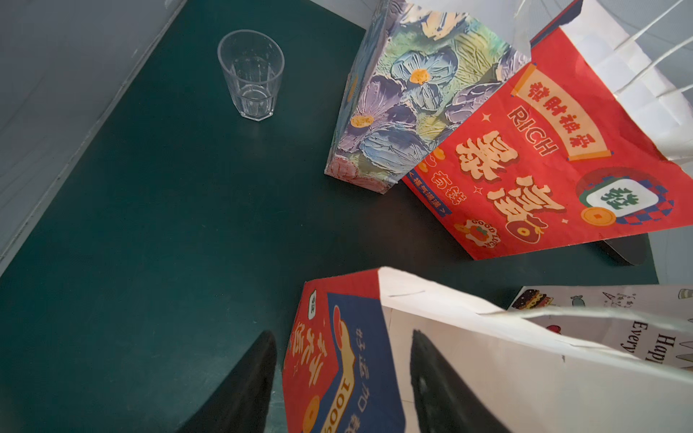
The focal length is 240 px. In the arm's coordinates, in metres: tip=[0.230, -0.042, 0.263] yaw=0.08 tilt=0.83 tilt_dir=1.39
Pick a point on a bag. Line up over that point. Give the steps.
Bag: at (436, 57)
Going straight down, the gripper lands at: (291, 310)
Gap right in the picture ≈ 0.081 m
Gap up in the picture ≈ 0.183 m
Picture right, in the arm's axes = (cos(yaw), sin(yaw)) = (cos(0.08), sin(0.08)) = (0.997, 0.080)
Picture up, in the arm's axes = (-sin(yaw), cos(yaw)) = (-0.080, 0.997)
Move = gap right · picture right + gap up · picture up = 0.081 · (0.997, 0.080) + 0.183 · (-0.080, 0.997) = (0.066, 0.189) m
Goal = tip + move = (0.230, -0.042) + (0.066, 0.189) = (0.296, 0.147) m
Distance to move = √(0.066² + 0.189²) = 0.200 m
Lined up before the move (within 0.02 m)? 0.200 ≥ 0.02, so no
